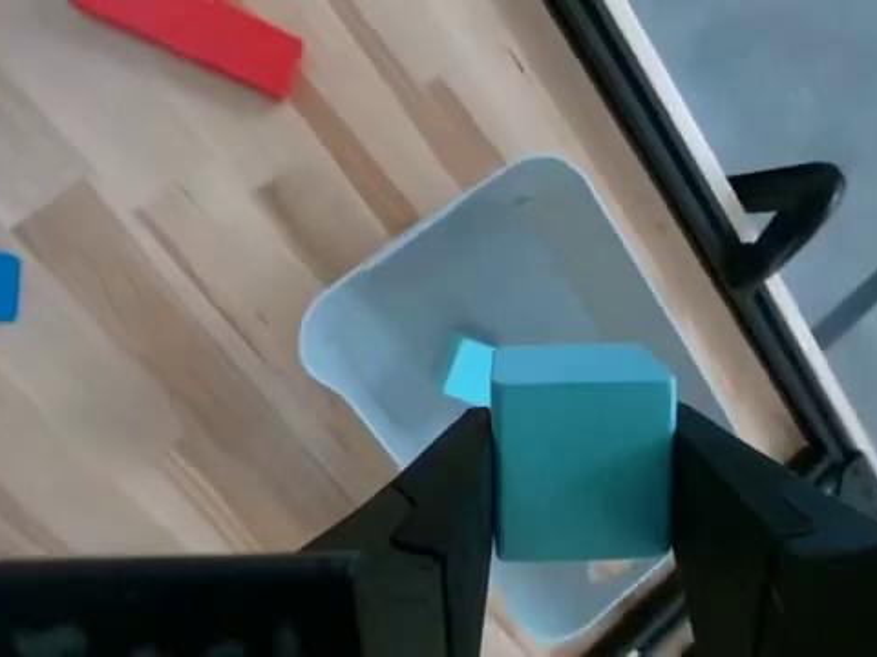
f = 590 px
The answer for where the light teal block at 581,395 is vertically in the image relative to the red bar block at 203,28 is down.
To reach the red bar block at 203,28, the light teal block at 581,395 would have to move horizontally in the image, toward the left.
